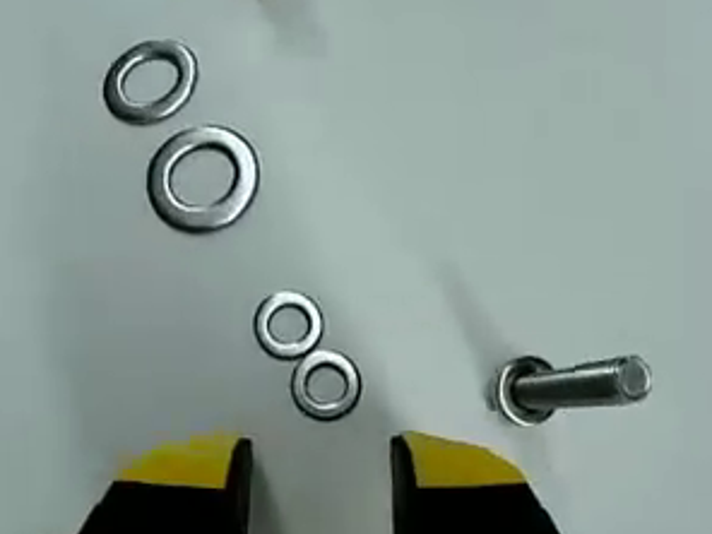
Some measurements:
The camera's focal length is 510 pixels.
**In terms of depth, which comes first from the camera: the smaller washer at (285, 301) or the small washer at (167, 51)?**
The smaller washer is closer.

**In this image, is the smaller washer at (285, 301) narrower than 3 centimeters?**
yes

